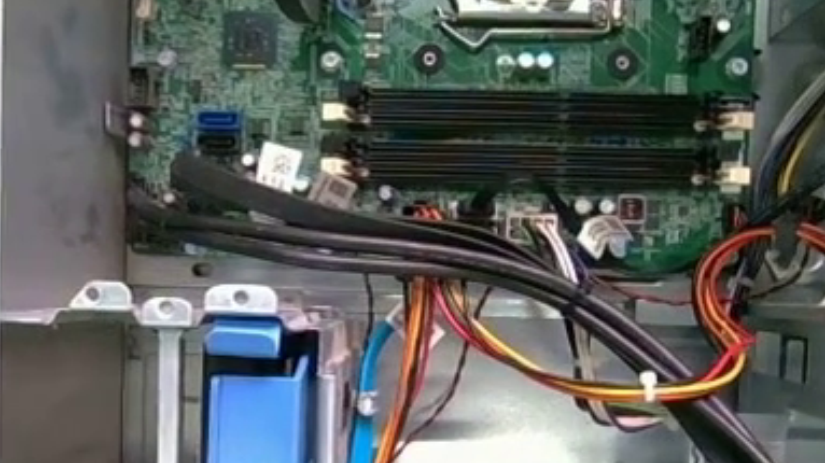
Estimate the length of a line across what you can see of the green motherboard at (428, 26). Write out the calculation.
Actual size ≈ 24.1 cm
Edges: (134, 16), (752, 39)
Size in pixels = √((752 - 134)² + (39 - 16)²) = 618 px
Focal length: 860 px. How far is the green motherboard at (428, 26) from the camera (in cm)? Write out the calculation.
Depth = focal length × actual size / size in pixels = 860 × 24.1 / 618 = 33.5 cm
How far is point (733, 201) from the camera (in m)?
0.329
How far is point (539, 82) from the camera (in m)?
0.332
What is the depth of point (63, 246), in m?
0.292
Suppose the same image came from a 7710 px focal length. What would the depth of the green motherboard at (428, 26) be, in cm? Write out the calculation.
Depth = focal length × actual size / size in pixels = 7710 × 24.1 / 618 = 300.7 cm
